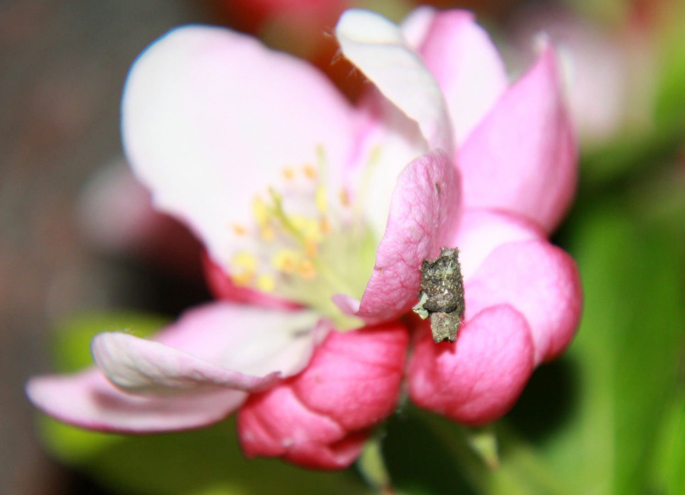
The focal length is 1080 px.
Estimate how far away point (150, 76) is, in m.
0.085
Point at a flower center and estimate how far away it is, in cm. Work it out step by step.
Position in the image: (306, 244)
Edge pixels: (271, 187), (356, 327)
Size in the image = sqrt((356 - 271)^2 + (327 - 187)^2) = 164 px
Real size: about 1.4 cm
Depth = focal length * real size / size in the image = 1080 * 1.4 / 164 = 9.2 cm
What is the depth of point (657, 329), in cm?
9.5
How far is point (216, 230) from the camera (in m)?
0.090
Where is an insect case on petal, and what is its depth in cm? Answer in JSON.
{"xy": [442, 294], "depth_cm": 7.0}
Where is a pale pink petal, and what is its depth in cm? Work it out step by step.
Position in the image: (227, 127)
Edge pixels: (124, 133), (350, 118)
Size in the image = sqrt((350 - 124)^2 + (133 - 118)^2) = 226 px
Real size: about 1.8 cm
Depth = focal length * real size / size in the image = 1080 * 1.8 / 226 = 8.6 cm
